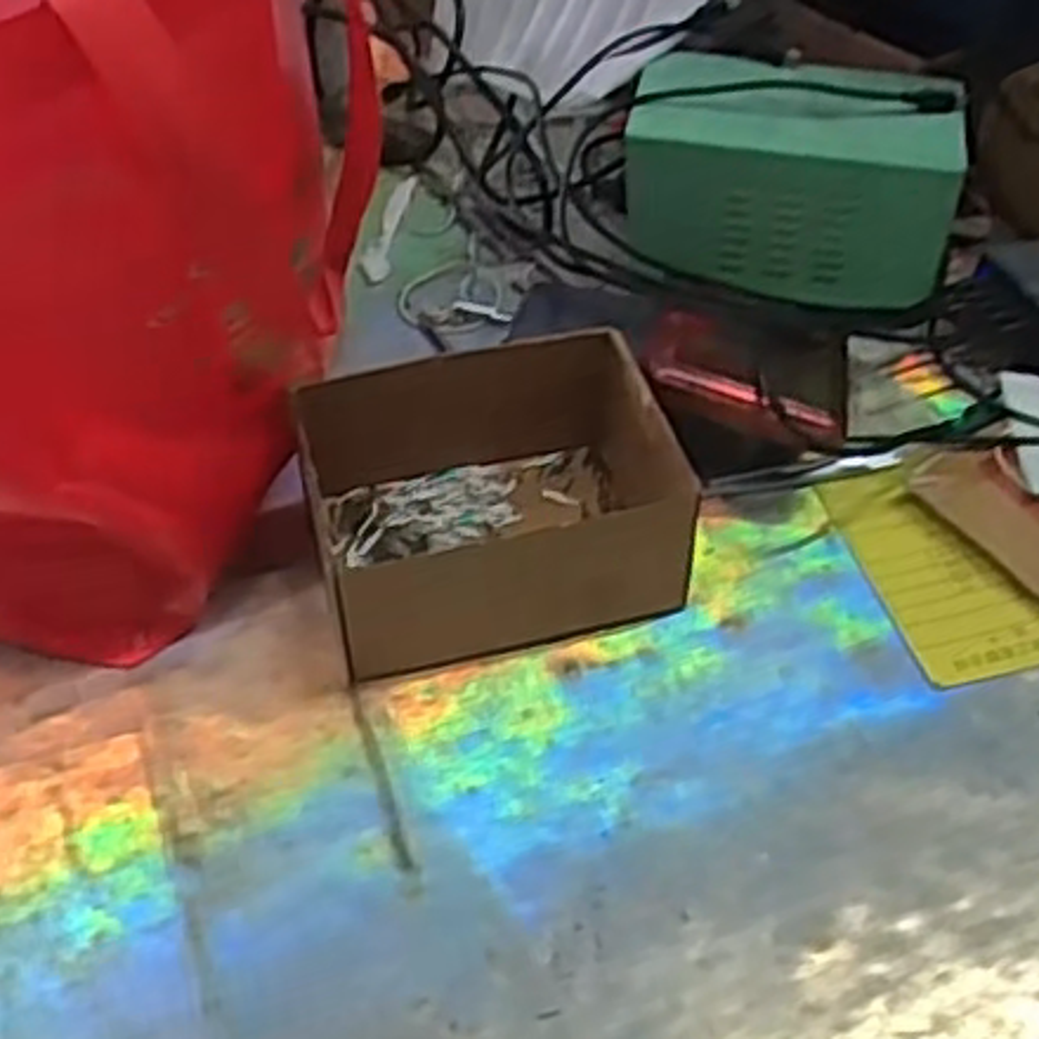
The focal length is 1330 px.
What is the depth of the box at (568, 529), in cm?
58.9
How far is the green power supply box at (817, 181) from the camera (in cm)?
67.5
